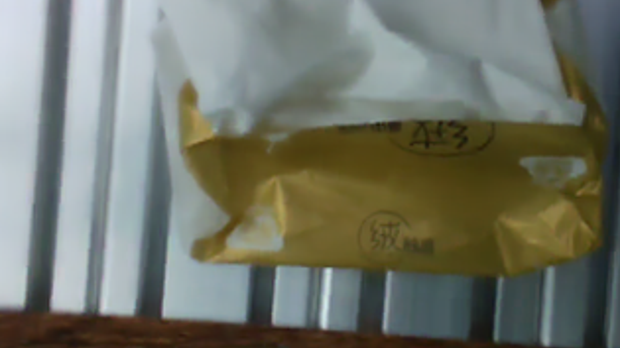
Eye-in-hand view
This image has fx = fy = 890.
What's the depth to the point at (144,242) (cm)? 32.3 centimeters
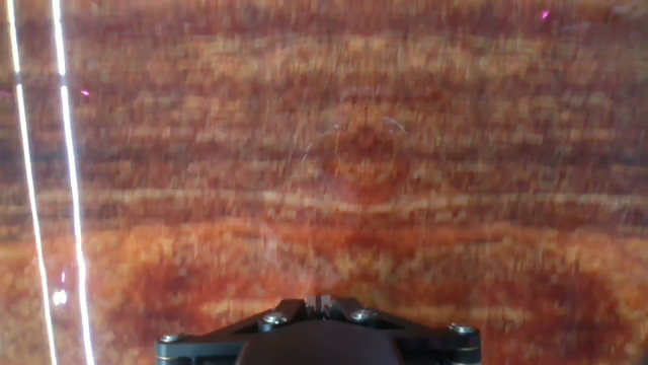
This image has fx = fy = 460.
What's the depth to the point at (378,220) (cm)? 25.5 centimeters
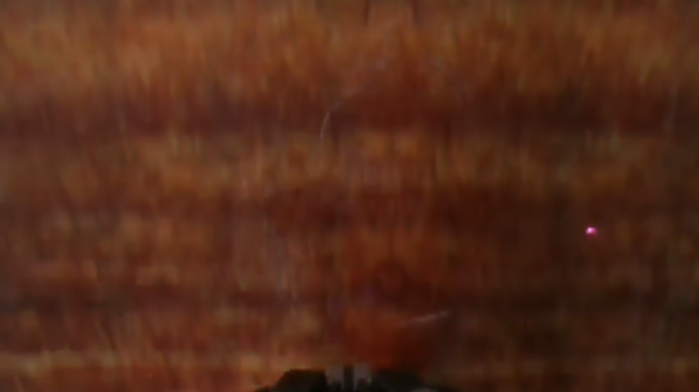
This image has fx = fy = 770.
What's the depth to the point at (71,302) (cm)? 28.9 centimeters
